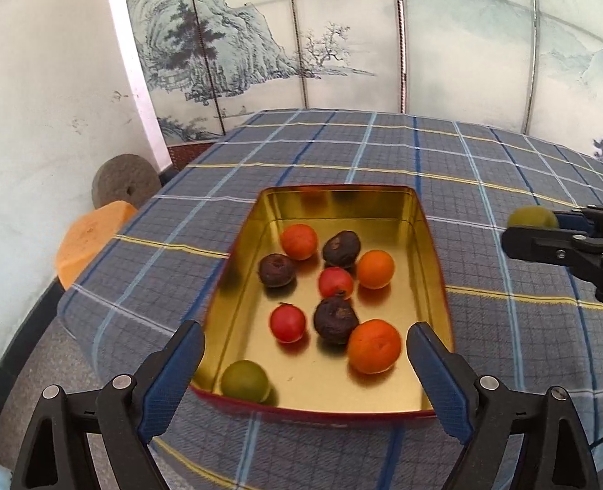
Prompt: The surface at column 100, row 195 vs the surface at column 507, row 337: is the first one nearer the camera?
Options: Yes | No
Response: No

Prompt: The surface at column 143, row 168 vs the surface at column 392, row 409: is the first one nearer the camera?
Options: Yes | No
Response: No

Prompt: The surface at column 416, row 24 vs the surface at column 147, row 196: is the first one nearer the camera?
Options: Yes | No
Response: Yes

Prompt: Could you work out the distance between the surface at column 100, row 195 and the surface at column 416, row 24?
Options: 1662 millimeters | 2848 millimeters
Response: 1662 millimeters

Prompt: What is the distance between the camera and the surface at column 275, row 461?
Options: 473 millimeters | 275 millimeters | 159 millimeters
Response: 159 millimeters

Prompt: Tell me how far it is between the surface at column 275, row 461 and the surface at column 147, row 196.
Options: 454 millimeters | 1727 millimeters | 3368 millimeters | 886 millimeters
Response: 1727 millimeters

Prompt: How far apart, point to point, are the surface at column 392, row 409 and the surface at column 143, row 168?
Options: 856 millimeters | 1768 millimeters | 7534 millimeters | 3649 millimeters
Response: 1768 millimeters

